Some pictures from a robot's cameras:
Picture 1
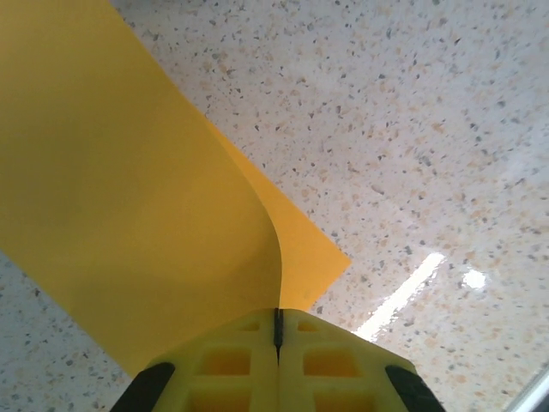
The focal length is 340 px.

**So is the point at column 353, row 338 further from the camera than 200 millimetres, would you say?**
nope

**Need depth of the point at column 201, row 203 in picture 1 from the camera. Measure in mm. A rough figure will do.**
approximately 144 millimetres

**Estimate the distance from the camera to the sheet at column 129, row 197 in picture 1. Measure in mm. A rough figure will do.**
approximately 141 millimetres

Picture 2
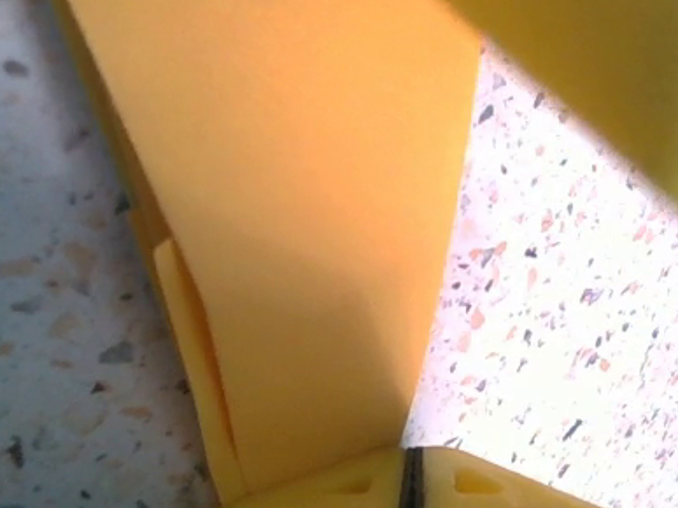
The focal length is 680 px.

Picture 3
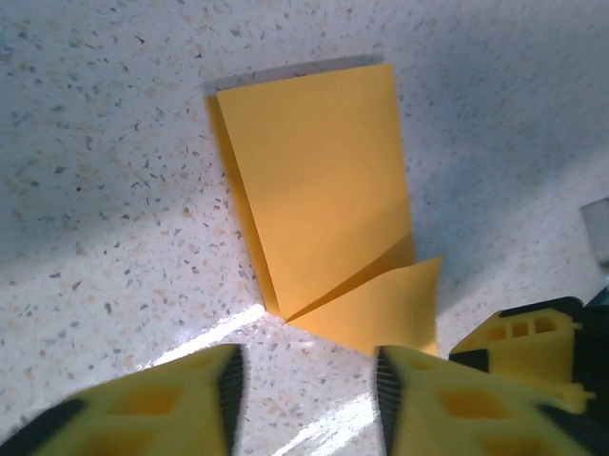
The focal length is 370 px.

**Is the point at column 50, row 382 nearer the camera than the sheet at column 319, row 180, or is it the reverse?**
the point at column 50, row 382

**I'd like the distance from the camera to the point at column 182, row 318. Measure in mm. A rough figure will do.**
approximately 157 millimetres

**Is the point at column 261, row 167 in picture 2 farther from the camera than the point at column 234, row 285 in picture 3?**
nope

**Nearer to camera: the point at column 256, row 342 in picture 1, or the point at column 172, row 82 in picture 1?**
the point at column 256, row 342 in picture 1

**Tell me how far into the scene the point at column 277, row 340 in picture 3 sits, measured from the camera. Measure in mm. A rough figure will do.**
approximately 182 millimetres

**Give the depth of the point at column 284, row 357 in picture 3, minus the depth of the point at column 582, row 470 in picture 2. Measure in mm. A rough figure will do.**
52 millimetres

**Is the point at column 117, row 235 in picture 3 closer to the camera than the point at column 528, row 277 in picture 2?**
nope

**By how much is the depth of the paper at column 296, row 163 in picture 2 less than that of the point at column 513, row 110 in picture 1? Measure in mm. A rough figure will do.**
90 millimetres

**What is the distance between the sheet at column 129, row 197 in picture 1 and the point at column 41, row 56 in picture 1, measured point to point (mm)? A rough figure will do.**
approximately 72 millimetres

